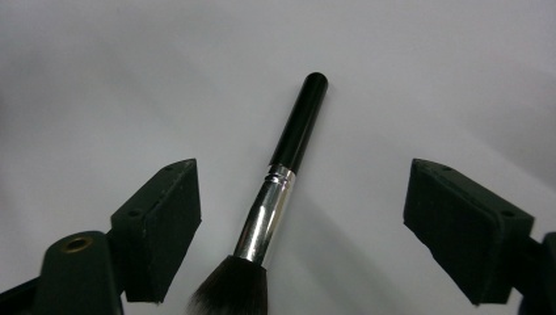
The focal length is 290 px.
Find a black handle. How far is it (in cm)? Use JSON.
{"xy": [295, 134], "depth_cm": 16.4}
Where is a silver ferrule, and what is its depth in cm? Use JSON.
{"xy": [253, 247], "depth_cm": 12.9}
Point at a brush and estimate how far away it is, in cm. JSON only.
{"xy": [230, 293], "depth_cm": 11.5}
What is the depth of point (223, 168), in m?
0.170
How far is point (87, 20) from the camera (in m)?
0.241
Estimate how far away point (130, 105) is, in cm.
19.4
